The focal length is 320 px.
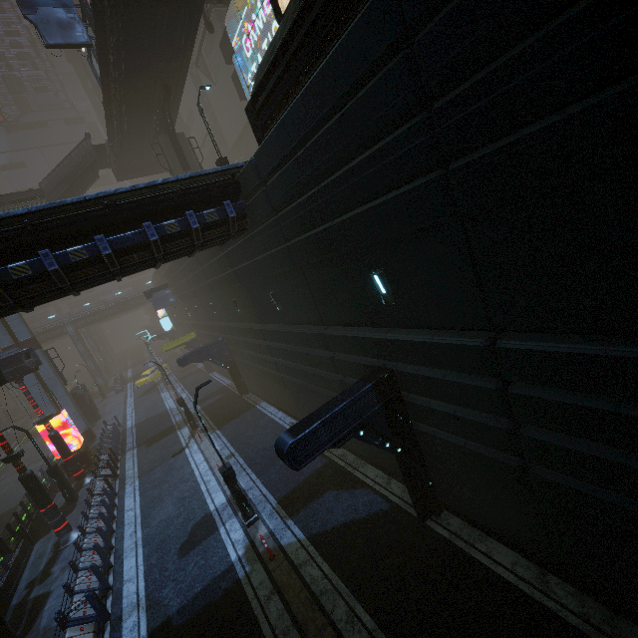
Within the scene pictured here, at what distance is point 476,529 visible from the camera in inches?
346

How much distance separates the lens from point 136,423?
2861 cm

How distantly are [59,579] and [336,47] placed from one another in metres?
20.5

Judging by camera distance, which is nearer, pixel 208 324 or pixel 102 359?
pixel 208 324

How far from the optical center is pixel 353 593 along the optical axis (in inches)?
332

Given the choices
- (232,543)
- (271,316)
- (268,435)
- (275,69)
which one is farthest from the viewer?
(268,435)

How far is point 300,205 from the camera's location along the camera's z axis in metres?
8.83

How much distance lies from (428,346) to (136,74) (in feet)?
85.6

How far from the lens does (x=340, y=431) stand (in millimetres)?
7750

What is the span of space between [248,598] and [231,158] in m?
47.7

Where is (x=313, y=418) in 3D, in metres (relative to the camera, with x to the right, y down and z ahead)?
(-0.13, 2.38, 7.66)

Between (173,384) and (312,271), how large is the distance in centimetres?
3276

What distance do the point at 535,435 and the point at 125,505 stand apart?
62.7 feet

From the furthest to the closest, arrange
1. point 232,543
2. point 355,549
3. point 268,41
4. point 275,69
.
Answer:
point 268,41
point 232,543
point 355,549
point 275,69

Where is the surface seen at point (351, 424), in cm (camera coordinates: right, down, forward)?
(80, 260, 790)

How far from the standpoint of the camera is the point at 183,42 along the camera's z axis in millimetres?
19922

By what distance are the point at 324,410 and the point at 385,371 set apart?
6.55 feet

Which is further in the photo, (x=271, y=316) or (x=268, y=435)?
(x=268, y=435)

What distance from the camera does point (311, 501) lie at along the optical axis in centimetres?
1199

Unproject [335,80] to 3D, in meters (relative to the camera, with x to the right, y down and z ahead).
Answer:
(0.32, -4.59, 6.14)

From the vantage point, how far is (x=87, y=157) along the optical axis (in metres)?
29.4

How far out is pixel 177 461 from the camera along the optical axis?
18953 mm

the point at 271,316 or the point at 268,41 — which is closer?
the point at 271,316
